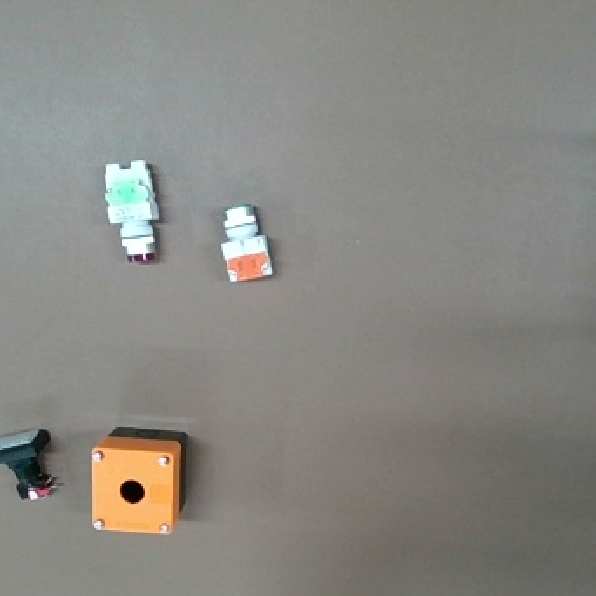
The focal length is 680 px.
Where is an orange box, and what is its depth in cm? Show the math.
Pixel: (138, 480)
Opposite edges: (91, 477), (183, 483)
Size in the image = √((183 - 91)² + (483 - 477)²) = 92 px
Real size ≈ 8.0 cm
Depth = focal length × real size / size in the image = 680 × 8.0 / 92 = 59.1 cm
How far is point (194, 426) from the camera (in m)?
0.640
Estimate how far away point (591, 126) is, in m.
0.575
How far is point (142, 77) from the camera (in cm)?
57.1
